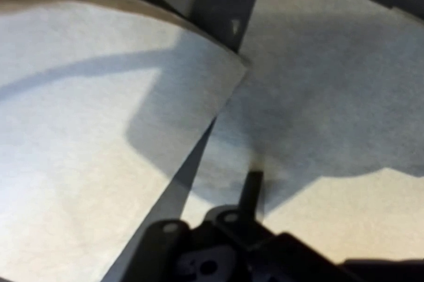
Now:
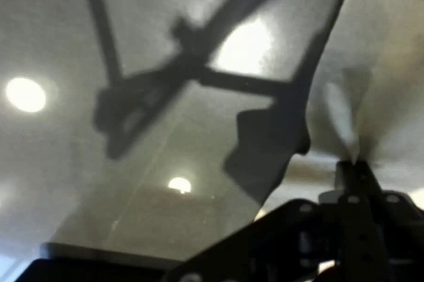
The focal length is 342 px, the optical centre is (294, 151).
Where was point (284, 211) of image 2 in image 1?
on the gripper
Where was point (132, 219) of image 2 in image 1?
out of view
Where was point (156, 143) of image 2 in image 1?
hidden
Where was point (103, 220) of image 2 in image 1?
out of view
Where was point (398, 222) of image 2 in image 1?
on the gripper
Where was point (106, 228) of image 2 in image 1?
out of view
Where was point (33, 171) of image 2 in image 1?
out of view
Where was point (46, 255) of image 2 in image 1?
out of view
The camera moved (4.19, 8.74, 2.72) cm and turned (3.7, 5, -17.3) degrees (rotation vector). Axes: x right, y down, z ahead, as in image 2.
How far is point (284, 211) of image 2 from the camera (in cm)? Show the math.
Match in image 1: it moves with the camera, so can't triangulate
Depth ~ 11.7 cm
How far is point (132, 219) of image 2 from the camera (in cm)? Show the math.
Match in image 1: out of view, so can't triangulate
Depth ~ 18.2 cm
